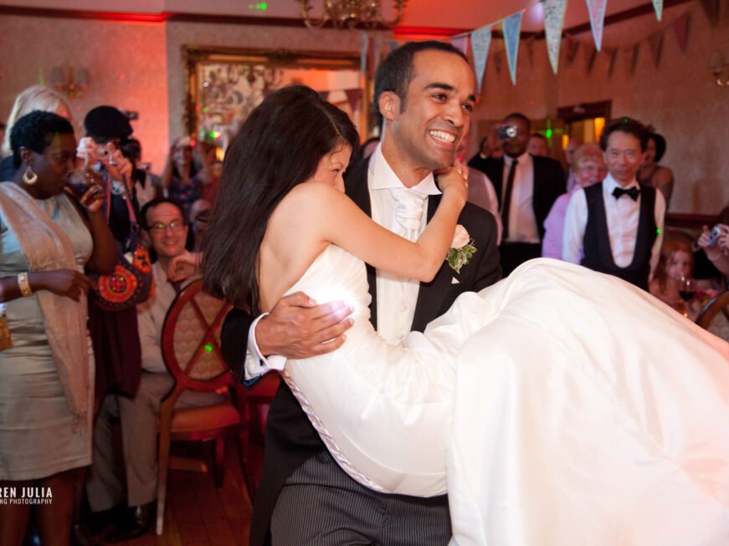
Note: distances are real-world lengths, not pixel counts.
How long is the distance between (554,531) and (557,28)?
14.2 ft

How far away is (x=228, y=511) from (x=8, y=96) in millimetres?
7865

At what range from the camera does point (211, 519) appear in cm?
398

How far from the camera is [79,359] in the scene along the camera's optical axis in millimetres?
3065

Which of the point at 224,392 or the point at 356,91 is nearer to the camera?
the point at 224,392

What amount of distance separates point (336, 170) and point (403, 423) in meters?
0.68

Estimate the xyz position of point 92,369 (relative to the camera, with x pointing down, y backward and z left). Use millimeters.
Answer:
(399, -3280, 1128)

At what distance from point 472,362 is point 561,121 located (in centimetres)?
968

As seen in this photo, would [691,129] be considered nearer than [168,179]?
No

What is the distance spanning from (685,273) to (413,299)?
299cm

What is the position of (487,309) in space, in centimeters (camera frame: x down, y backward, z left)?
(9, -186, -29)

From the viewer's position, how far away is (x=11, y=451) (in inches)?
115

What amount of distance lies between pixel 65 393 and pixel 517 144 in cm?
479

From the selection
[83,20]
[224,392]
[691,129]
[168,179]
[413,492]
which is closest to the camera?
[413,492]

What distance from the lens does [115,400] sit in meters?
3.96

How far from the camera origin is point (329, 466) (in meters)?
2.00

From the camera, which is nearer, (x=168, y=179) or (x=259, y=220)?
(x=259, y=220)

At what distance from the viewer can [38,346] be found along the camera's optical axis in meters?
2.97

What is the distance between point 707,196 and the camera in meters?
8.13

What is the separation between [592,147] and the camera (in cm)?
625

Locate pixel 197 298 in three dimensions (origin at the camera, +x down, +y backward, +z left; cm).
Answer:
(12, -380, 80)

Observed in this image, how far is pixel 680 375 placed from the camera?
5.37ft

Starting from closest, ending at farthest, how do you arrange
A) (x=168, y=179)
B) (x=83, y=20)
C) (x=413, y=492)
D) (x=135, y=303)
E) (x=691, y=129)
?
1. (x=413, y=492)
2. (x=135, y=303)
3. (x=168, y=179)
4. (x=691, y=129)
5. (x=83, y=20)
